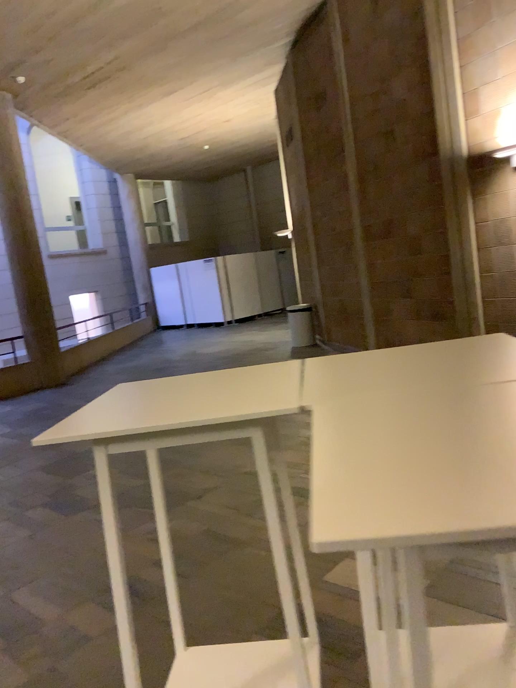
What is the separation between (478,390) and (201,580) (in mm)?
2123

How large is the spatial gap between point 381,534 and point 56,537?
339cm

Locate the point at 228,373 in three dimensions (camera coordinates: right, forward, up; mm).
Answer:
(-82, 1645, -107)

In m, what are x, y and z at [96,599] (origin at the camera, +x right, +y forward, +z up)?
(-0.78, 2.80, -1.29)

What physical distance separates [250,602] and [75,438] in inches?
64.2

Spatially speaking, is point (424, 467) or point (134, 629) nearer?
point (424, 467)

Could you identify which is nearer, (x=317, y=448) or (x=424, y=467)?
(x=424, y=467)

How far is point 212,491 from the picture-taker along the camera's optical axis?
393cm

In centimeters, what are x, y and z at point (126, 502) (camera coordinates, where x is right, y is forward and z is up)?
(-95, 413, -120)

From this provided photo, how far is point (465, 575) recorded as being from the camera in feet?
8.02

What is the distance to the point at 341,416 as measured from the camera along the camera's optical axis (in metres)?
1.06

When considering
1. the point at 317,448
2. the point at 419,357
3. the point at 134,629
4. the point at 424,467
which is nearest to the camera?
the point at 424,467

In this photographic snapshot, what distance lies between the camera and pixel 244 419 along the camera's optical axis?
1.26 metres

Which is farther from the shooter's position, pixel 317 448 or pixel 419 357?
pixel 419 357

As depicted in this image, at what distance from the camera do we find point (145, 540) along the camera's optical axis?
3316 millimetres

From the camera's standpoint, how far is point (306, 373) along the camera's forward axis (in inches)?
57.7

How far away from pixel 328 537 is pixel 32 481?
451 centimetres

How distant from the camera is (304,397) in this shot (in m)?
1.27

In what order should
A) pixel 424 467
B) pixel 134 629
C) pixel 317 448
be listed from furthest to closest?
pixel 134 629, pixel 317 448, pixel 424 467

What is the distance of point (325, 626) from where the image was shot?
236cm

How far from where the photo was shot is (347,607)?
2.38 meters

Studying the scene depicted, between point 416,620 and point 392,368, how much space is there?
0.72 metres

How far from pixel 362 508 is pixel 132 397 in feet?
3.12
